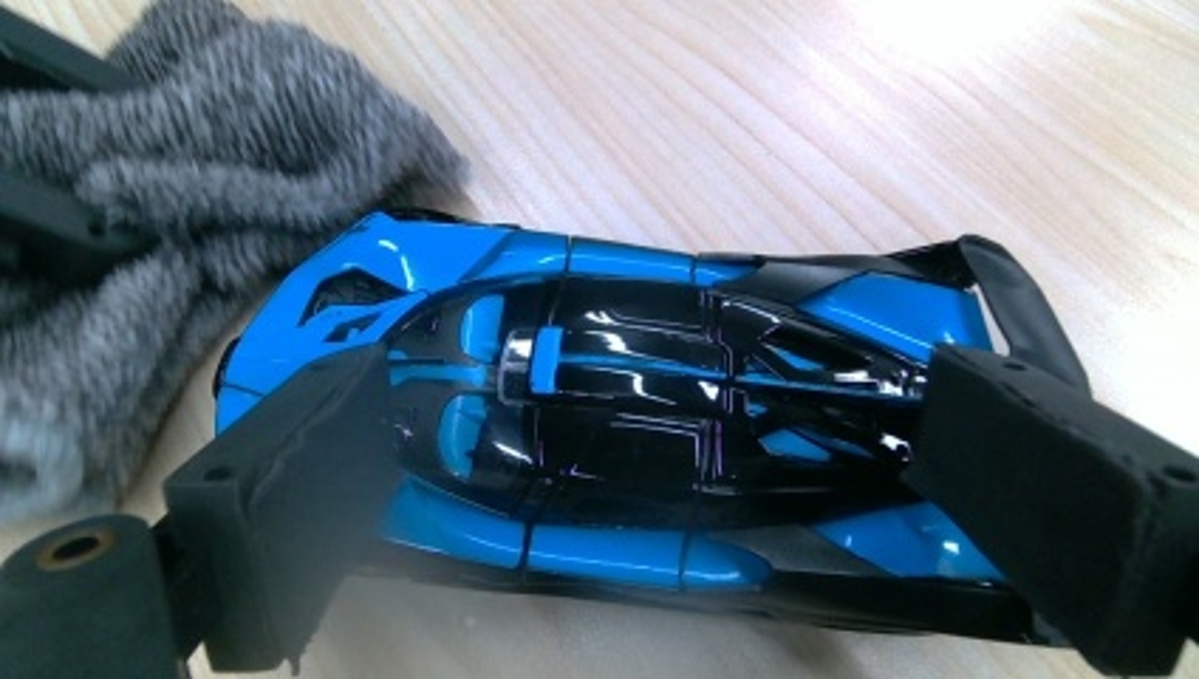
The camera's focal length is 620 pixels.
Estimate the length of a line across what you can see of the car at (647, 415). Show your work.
Real span ≈ 6.1 cm
Edges: (633, 600), (661, 250)
Span in pixels = √((661 − 633)² + (600 − 250)²) = 351 px
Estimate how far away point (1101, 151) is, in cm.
17.1
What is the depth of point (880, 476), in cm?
9.2
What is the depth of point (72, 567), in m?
0.05
